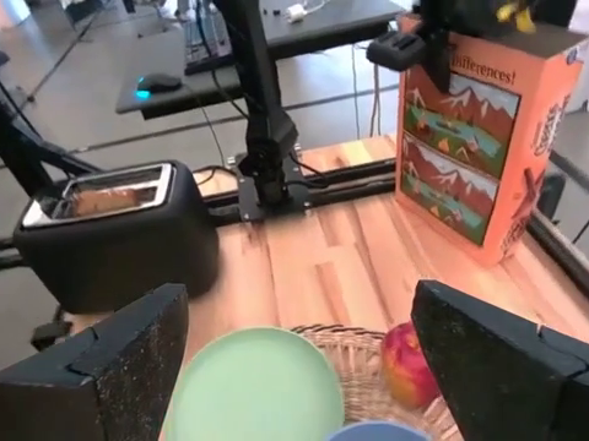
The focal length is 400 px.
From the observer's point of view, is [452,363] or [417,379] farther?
[417,379]

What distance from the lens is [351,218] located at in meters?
0.688

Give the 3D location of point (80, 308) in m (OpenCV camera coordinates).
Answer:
(-0.322, 0.132, 0.571)

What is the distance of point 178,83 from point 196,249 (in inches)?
25.70

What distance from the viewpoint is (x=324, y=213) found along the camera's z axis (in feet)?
2.312

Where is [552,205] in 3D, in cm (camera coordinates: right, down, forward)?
(42.6, -2.5, 67.7)

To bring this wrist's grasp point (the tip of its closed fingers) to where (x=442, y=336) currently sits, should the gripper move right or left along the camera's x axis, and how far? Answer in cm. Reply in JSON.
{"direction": "right", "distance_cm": 3.1}

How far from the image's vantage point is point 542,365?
0.065 meters

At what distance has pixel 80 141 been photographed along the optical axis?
2786 mm

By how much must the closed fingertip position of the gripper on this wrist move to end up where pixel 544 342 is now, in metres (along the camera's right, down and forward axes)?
(0.040, 0.002, -0.039)

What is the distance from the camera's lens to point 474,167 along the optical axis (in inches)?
20.11

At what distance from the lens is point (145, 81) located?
3.349ft

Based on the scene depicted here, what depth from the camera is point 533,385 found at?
0.068 metres

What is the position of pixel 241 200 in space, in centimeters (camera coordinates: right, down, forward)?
(-9.9, -3.7, 72.0)

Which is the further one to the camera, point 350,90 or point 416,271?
point 350,90

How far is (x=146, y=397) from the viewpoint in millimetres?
74

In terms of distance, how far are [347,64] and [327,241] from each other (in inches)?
113.23

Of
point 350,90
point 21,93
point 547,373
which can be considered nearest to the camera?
point 547,373

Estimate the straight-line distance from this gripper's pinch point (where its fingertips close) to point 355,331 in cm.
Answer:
43.9

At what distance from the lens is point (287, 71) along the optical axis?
128.25 inches

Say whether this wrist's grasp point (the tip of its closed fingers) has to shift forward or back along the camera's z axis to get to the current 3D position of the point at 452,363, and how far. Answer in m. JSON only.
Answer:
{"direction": "back", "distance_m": 0.019}

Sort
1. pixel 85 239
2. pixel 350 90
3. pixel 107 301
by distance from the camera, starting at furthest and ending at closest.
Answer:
pixel 350 90, pixel 107 301, pixel 85 239

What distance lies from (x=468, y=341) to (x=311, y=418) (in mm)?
397

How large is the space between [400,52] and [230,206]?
41.1cm

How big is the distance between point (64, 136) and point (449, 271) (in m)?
3.096

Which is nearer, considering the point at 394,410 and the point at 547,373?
the point at 547,373

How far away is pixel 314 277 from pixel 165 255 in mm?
223
